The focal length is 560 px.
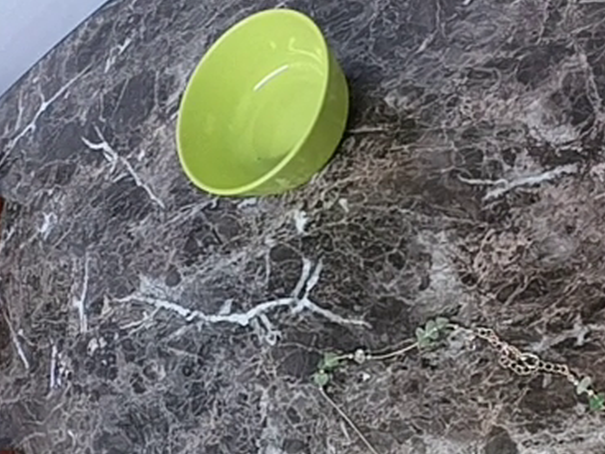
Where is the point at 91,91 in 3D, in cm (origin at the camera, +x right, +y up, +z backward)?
(-21.5, 13.5, -53.4)

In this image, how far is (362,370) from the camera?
11.26 inches

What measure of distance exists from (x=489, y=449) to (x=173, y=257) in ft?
0.823

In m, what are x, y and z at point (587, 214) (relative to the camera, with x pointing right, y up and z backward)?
(0.129, 0.005, -0.233)

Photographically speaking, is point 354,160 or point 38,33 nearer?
point 354,160

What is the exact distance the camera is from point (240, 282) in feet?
1.149

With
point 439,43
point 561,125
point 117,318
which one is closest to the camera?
point 561,125

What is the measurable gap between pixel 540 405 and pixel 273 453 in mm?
155

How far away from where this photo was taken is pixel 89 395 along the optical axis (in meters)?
0.427

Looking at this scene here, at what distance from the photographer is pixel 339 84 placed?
0.291m

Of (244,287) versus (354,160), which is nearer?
(354,160)

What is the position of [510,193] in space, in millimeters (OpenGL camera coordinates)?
(100, 16, -258)

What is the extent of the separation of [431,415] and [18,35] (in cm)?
67.0

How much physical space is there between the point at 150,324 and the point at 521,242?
0.871ft

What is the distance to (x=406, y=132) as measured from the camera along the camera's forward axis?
0.989ft

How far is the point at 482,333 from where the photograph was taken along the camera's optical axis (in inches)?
9.90

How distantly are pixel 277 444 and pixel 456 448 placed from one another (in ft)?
0.356

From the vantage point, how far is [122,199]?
0.451 meters

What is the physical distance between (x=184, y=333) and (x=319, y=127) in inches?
6.90

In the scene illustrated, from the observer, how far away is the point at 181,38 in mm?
456

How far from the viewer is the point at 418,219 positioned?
0.286 meters

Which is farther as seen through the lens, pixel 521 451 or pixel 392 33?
pixel 392 33

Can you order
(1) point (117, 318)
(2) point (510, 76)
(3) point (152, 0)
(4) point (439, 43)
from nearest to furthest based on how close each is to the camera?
1. (2) point (510, 76)
2. (4) point (439, 43)
3. (1) point (117, 318)
4. (3) point (152, 0)
